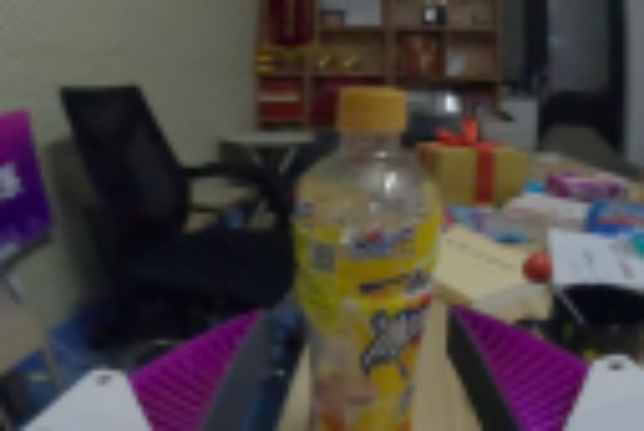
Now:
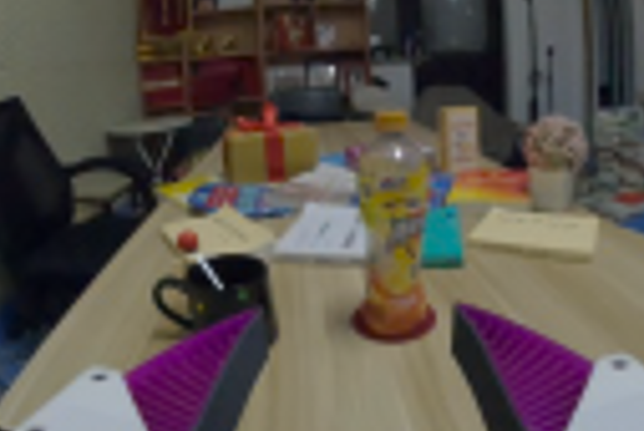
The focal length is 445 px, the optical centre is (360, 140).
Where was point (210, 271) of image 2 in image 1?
[570, 303]
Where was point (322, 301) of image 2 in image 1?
hidden
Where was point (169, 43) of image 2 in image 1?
[292, 55]
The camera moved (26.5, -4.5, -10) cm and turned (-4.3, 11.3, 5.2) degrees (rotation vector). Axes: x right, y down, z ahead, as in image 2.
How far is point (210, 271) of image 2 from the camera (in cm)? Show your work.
In image 1: (570, 303)
Lens distortion: too large to triangulate
Depth ~ 42.6 cm
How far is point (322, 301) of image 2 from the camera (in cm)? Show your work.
In image 1: hidden, so can't triangulate
Depth ~ 49.6 cm
